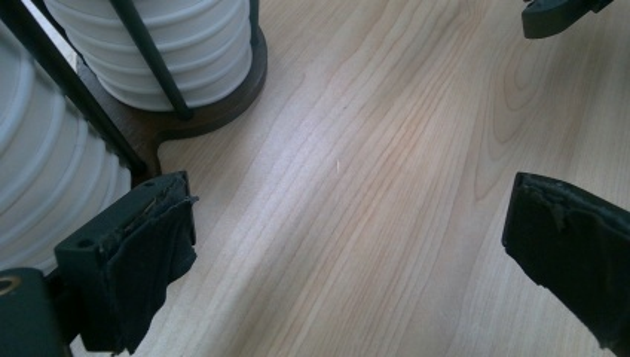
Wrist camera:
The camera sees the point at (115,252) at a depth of six centimetres.
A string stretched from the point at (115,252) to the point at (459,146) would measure nineteen centimetres.
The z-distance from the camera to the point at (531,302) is seventeen centimetres.
